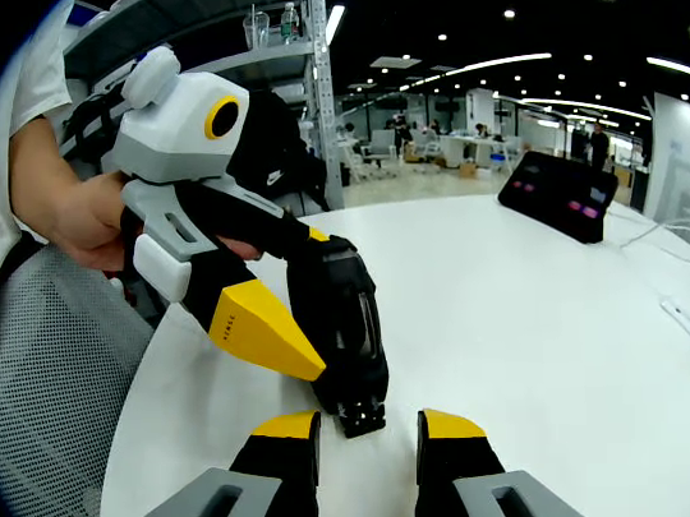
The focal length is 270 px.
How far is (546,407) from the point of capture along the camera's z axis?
0.405 ft

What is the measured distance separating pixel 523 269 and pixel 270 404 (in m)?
0.307

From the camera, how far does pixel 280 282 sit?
1.070 ft

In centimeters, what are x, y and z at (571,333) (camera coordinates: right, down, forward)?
(20.4, 6.5, 17.4)

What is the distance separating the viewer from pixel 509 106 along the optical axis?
14.301 feet

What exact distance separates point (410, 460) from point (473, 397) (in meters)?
0.062

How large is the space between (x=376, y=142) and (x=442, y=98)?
2.034m

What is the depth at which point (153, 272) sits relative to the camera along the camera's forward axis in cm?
9.3

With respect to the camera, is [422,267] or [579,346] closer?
[579,346]

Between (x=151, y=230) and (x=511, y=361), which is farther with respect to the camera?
(x=511, y=361)

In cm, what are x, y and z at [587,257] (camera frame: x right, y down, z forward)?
(35.7, -1.0, 28.3)

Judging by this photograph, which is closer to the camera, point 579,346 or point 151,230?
point 151,230

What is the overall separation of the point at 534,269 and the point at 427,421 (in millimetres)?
283

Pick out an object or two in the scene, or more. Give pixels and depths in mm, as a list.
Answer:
- case (346, 317): 139 mm

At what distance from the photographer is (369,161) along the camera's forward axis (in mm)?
4792

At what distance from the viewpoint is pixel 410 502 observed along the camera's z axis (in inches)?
3.71

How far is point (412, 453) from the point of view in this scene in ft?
0.400

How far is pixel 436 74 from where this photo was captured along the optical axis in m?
4.612
